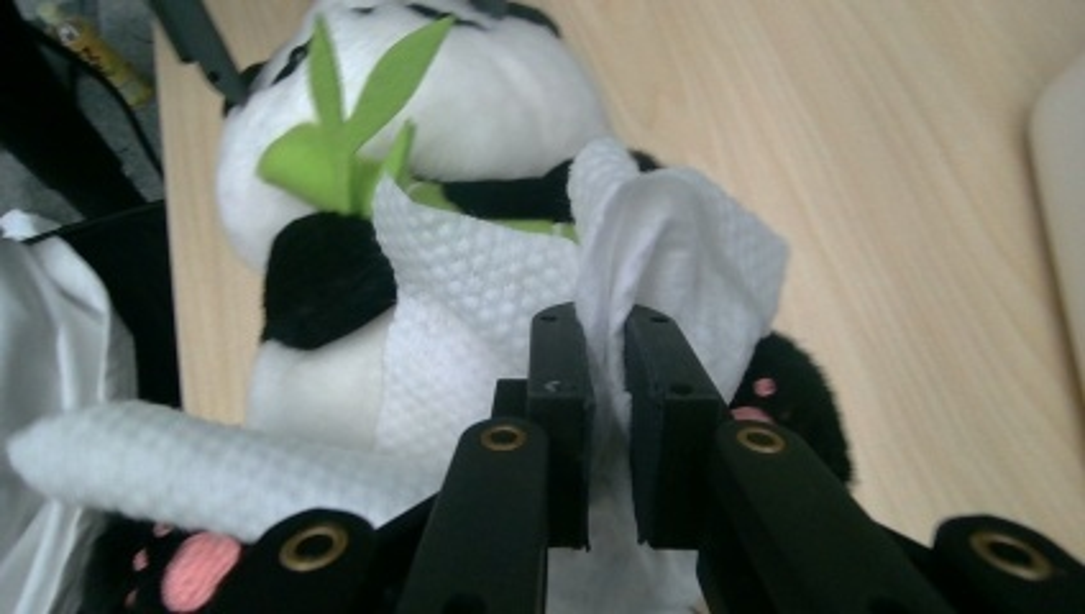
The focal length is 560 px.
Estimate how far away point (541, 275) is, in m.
0.111
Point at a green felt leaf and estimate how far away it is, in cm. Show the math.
Location: (405, 62)
Endpoints: (377, 67), (415, 89)
Span in pixels = √((415 - 377)² + (89 - 67)²) = 44 px
Real span ≈ 1.1 cm
Distance from the camera = focal length × real span / span in pixels = 560 × 1.1 / 44 = 14.0 cm
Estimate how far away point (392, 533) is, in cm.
6.1
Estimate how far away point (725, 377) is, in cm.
11.8
